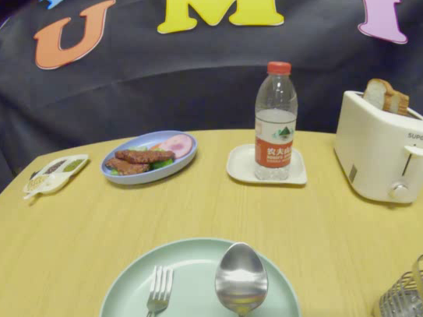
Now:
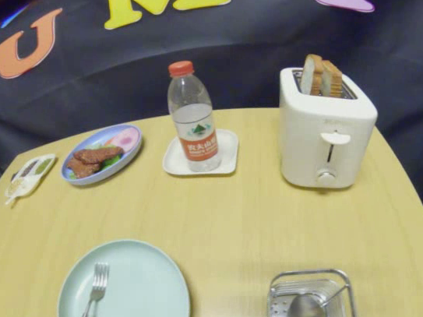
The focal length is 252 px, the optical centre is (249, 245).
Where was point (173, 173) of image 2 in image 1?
[240, 179]
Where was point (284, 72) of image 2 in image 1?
[348, 93]
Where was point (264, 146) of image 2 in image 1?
[326, 164]
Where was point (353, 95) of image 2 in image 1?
[416, 117]
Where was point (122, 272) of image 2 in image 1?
[193, 278]
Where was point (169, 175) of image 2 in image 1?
[234, 182]
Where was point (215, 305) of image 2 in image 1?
[316, 314]
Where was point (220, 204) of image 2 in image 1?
[298, 212]
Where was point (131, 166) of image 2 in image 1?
[187, 170]
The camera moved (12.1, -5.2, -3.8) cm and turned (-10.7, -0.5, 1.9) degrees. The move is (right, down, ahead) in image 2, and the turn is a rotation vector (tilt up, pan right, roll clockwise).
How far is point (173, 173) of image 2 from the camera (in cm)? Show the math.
Same point in image 1: (240, 179)
Lens distortion: too large to triangulate
Depth: about 42.1 cm
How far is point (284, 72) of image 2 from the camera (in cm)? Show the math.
Same point in image 1: (348, 93)
Lens distortion: too large to triangulate
Depth: about 32.9 cm
